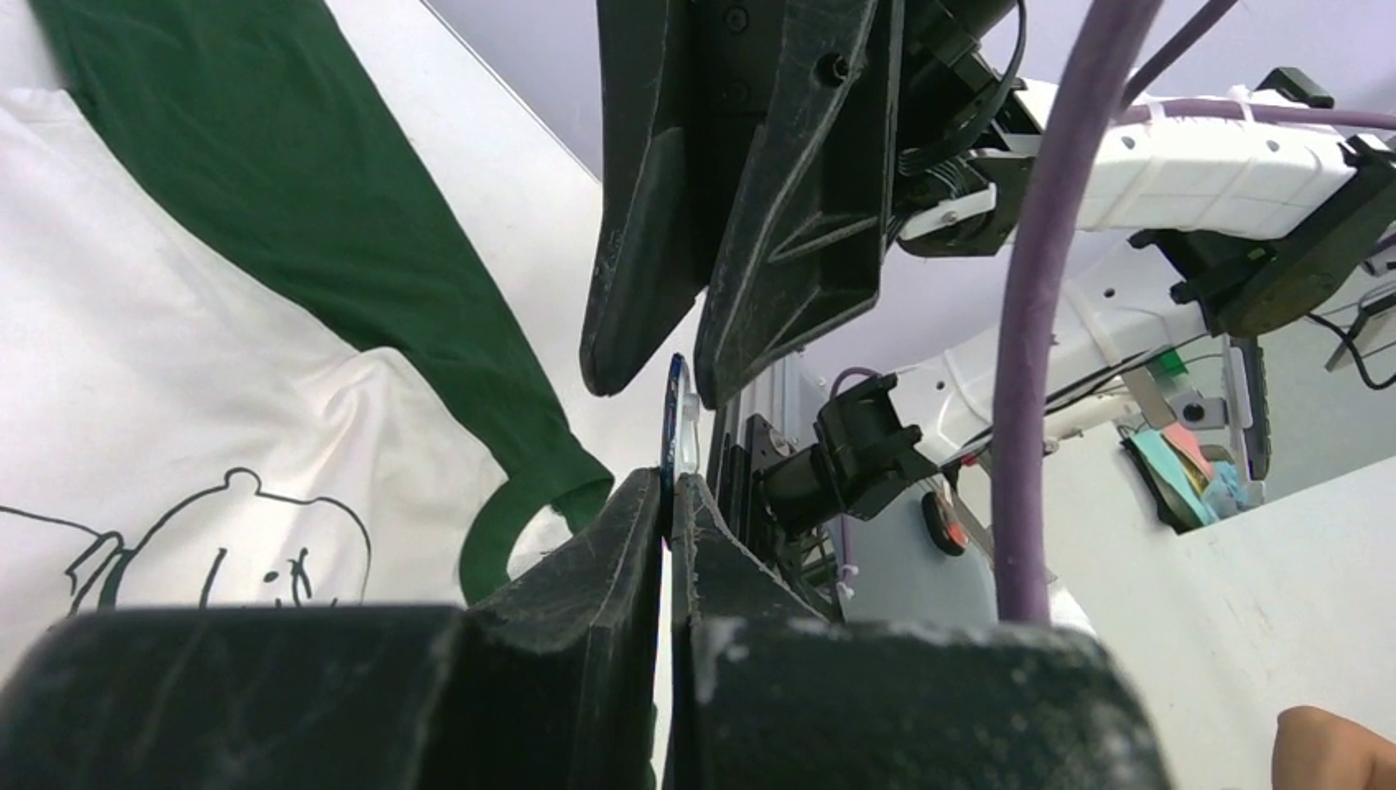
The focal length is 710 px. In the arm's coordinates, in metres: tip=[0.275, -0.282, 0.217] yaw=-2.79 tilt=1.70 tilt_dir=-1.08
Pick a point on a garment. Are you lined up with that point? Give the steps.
Garment: pixel (224, 94)
Going straight down, the gripper lands at: (242, 764)
Error right in the image ≈ -0.167 m
Error up in the image ≈ 0.294 m
Image right, in the arm's axes = (cos(yaw), sin(yaw)) = (cos(-2.79), sin(-2.79)) = (-0.939, -0.344)
Image up, in the arm's axes = (-sin(yaw), cos(yaw)) = (0.344, -0.939)
Move = error right × image right + error up × image up = -0.167 × (-0.939, -0.344) + 0.294 × (0.344, -0.939) = (0.258, -0.219) m
Target = tip + move = (0.275, -0.282) + (0.258, -0.219) = (0.533, -0.501) m
Distance to move = √(0.258² + (-0.219)²) = 0.338 m
Lined up (within 0.02 m)? 0.338 ≥ 0.02, so no
